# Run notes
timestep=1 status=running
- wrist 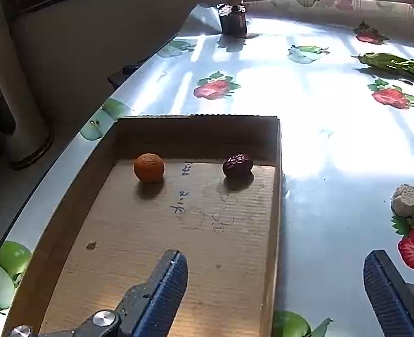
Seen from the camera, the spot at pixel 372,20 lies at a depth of 0.563 m.
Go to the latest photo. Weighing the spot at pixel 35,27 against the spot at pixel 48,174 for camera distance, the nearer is the spot at pixel 48,174.
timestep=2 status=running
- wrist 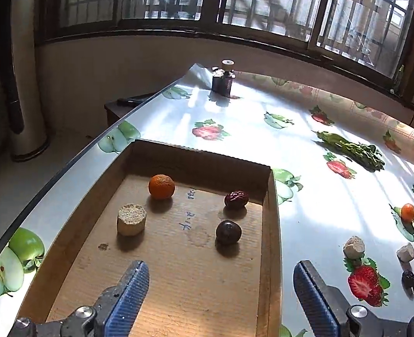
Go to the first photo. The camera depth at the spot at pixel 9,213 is 1.491 m.
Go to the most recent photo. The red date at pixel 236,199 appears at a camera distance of 0.282 m.
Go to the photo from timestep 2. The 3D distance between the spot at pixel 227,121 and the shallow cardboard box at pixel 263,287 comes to 0.368 m.
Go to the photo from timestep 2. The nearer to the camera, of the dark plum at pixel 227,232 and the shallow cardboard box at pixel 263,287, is the shallow cardboard box.
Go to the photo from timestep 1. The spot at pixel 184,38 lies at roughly 0.634 m from the camera.
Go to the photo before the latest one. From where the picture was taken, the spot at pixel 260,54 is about 0.540 m away.
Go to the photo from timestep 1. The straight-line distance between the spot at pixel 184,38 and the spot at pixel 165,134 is 0.355 m.
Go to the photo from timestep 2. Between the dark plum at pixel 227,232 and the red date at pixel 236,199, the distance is 0.054 m.
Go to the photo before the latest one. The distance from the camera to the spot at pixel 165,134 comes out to 0.369 m.
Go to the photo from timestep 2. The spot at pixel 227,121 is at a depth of 0.499 m.
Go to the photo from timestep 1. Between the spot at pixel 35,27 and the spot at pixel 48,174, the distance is 1.674 m.
